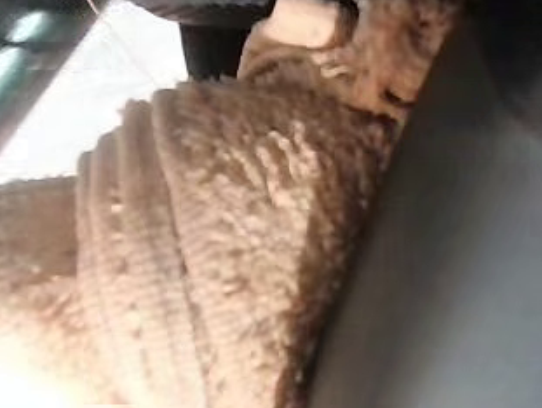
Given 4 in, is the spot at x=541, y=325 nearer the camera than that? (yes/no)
yes

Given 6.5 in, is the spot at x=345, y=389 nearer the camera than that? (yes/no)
yes

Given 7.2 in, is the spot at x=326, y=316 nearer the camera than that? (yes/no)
yes

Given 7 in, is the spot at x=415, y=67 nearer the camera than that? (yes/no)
yes

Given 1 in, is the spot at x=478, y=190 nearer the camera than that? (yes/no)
no

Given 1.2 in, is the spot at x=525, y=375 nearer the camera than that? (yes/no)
no

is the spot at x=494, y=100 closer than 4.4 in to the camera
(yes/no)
yes

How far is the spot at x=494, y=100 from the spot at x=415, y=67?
0.7 in

